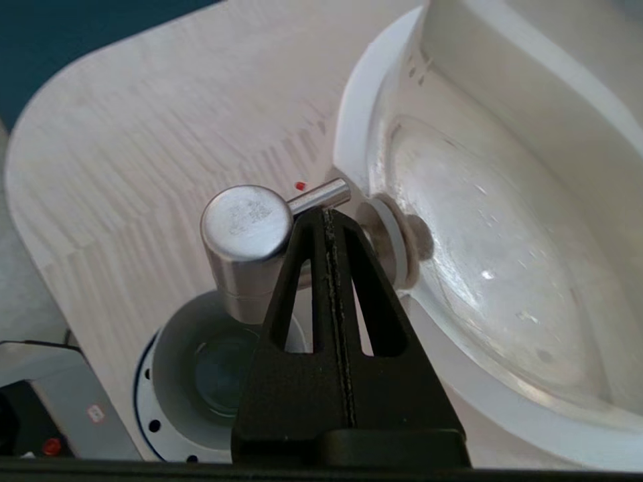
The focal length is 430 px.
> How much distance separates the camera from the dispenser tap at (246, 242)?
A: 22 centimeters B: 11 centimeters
B
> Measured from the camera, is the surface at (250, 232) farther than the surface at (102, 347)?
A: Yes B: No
B
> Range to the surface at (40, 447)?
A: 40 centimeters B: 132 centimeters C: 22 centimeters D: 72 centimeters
D
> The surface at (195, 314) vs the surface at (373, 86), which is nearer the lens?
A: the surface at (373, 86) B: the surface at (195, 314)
A
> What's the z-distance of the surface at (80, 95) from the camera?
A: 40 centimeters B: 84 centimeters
A
